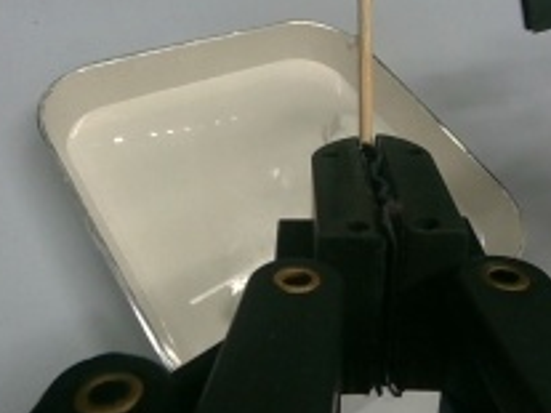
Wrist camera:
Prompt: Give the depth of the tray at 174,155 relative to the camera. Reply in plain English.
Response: Relative to the camera, the tray at 174,155 sits at a depth of 23.2 centimeters.

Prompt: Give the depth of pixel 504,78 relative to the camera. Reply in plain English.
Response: Relative to the camera, pixel 504,78 sits at a depth of 31.2 centimeters.

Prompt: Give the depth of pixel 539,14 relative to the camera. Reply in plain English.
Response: Relative to the camera, pixel 539,14 sits at a depth of 20.2 centimeters.

